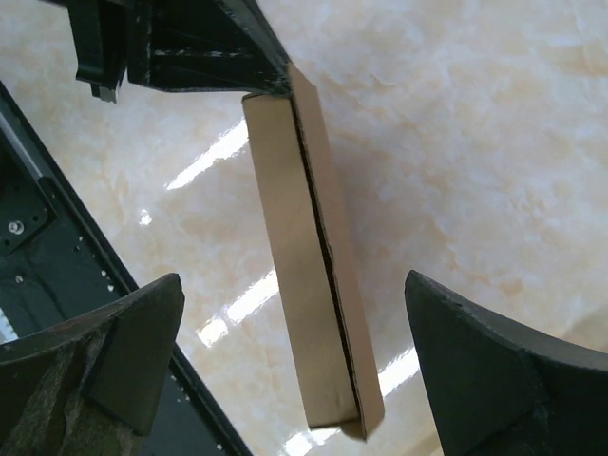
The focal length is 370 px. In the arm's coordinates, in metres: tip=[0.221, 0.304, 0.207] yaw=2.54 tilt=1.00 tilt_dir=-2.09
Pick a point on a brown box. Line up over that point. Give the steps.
Brown box: pixel (300, 194)
Where the gripper would land: (309, 279)
Offset right in the image ≈ -0.005 m
Offset up in the image ≈ 0.048 m
Image right, in the arm's axes = (cos(yaw), sin(yaw)) = (cos(2.54), sin(2.54)) = (-0.824, 0.566)
Image up, in the arm's axes = (-sin(yaw), cos(yaw)) = (-0.566, -0.824)
Move = offset right × image right + offset up × image up = -0.005 × (-0.824, 0.566) + 0.048 × (-0.566, -0.824) = (-0.023, -0.042) m
New position = tip + move = (0.221, 0.304) + (-0.023, -0.042) = (0.198, 0.262) m
Distance to move = √((-0.023)² + (-0.042)²) = 0.048 m
Lined up before the move (within 0.02 m)? 0.048 ≥ 0.02, so no
